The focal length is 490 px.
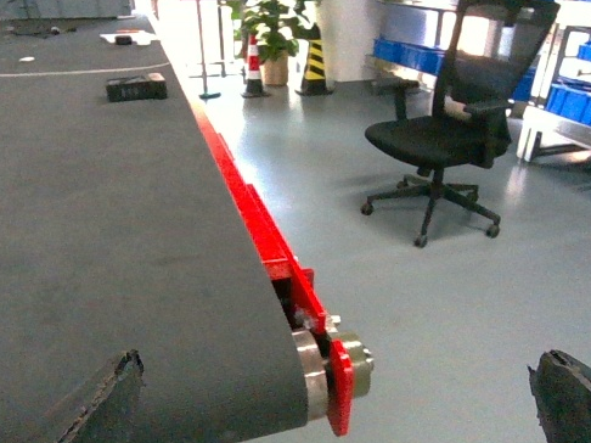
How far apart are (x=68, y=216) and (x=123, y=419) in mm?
629

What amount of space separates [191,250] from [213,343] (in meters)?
0.17

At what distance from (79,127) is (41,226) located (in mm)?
453

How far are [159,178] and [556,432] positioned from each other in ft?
2.45

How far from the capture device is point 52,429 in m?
0.07

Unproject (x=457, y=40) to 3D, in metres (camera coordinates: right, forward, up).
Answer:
(0.764, 2.370, 0.849)

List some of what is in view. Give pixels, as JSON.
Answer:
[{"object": "office chair", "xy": [452, 123]}]

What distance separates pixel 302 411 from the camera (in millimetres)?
421

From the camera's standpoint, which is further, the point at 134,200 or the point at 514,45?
the point at 514,45

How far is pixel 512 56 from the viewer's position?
214.4cm

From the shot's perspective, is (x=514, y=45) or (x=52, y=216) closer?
(x=52, y=216)

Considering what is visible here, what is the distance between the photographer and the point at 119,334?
17.33 inches

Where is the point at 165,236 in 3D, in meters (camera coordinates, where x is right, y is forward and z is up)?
(-0.161, 0.607, -0.020)

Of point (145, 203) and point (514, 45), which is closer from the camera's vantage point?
point (145, 203)

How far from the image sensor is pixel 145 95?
1.20 meters

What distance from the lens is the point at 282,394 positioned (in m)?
0.41

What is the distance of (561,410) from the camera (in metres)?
0.09

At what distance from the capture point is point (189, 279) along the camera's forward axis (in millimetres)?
521
